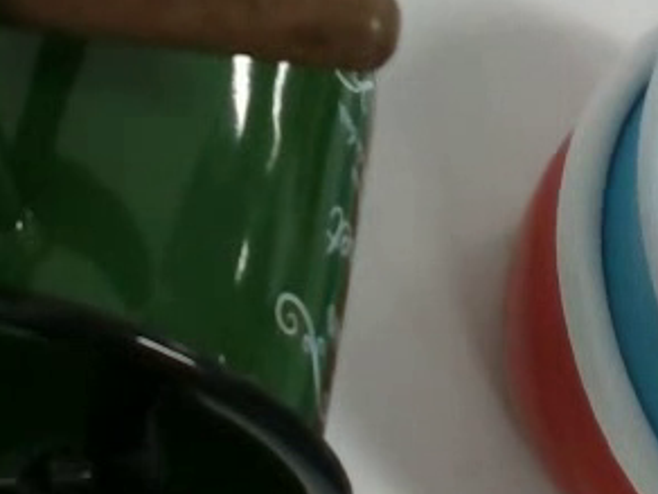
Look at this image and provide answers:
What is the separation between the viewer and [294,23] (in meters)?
0.138

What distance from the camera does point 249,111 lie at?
0.174 metres

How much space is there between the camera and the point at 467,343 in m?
0.331

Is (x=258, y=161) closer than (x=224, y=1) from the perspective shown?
No

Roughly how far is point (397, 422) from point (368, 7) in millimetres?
189

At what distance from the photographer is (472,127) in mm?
352

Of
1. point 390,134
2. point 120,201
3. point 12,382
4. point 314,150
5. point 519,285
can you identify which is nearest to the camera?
point 120,201

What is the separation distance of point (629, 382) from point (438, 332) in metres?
0.072

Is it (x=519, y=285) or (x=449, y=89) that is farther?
(x=449, y=89)

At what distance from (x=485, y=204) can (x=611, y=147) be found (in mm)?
71

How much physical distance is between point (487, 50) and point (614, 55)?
0.135ft

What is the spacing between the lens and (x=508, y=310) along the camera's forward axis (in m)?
0.322

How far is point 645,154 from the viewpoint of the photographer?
255 mm

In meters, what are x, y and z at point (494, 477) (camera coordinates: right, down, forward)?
(0.038, 0.053, 0.323)

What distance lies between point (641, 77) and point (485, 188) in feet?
0.239

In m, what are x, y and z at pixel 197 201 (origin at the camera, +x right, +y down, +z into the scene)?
(-0.016, -0.005, 0.166)

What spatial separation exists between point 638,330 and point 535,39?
13.3cm

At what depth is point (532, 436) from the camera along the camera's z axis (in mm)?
323

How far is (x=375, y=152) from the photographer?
0.336 meters

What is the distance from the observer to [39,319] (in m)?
0.151

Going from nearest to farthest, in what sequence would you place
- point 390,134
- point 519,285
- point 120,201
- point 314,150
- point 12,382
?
1. point 120,201
2. point 314,150
3. point 12,382
4. point 519,285
5. point 390,134

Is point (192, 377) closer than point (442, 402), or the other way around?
point (192, 377)

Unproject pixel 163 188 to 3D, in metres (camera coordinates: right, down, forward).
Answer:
(-0.020, -0.007, 0.164)
